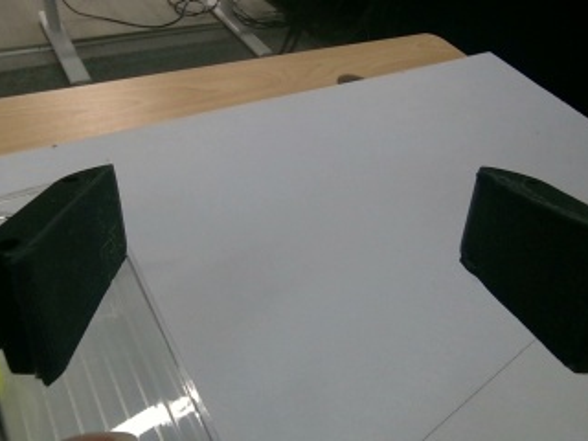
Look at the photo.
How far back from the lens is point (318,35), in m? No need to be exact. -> 1.91 metres, roughly.
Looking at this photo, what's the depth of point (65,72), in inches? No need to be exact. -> Estimated at 54 inches.
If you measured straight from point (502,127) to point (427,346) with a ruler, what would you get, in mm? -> About 324 millimetres.
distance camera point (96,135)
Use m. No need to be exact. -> Estimated at 0.34 metres.
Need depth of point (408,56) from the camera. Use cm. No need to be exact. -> It's about 59 centimetres away.
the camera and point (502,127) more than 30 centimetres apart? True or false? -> True.
